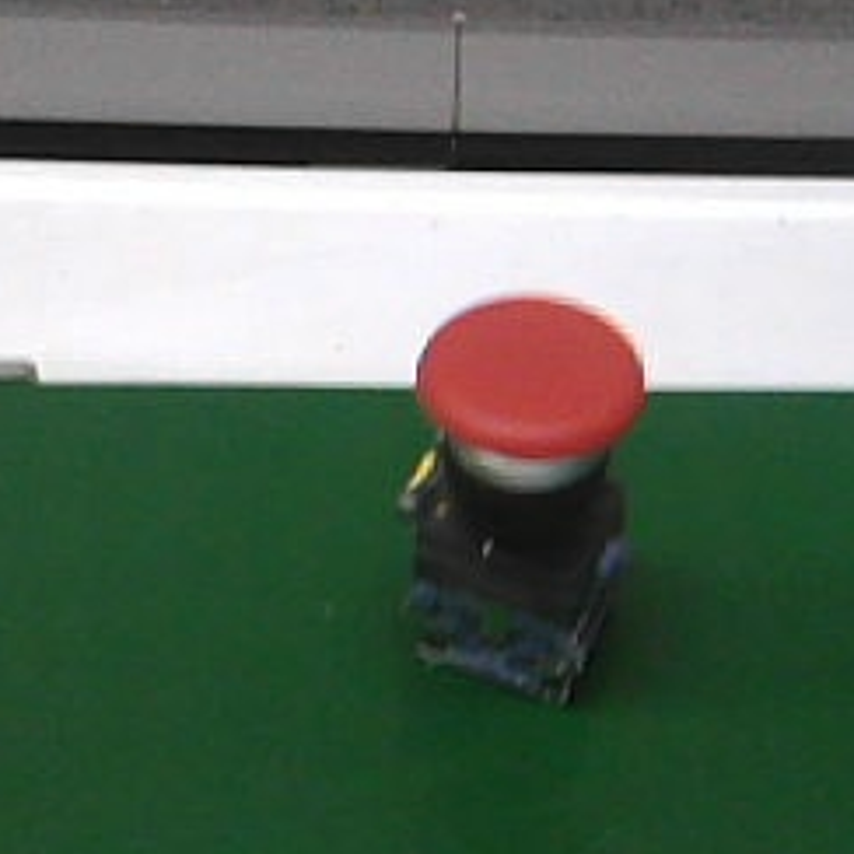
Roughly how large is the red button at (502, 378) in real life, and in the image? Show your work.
Actual span ≈ 3.7 cm
Opposite edges: (418, 378), (642, 378)
Span in the image = 642 − 418 = 224 px
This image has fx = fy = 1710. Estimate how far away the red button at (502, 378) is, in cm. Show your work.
Depth = focal length × actual span ÷ span in the image = 1710 × 3.7 ÷ 224 = 28.2 cm
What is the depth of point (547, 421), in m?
0.274
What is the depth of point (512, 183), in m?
0.540
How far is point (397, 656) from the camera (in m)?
0.335
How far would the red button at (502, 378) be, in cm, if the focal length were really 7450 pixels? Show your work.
Depth = focal length × actual span ÷ span in the image = 7450 × 3.7 ÷ 224 = 123.1 cm
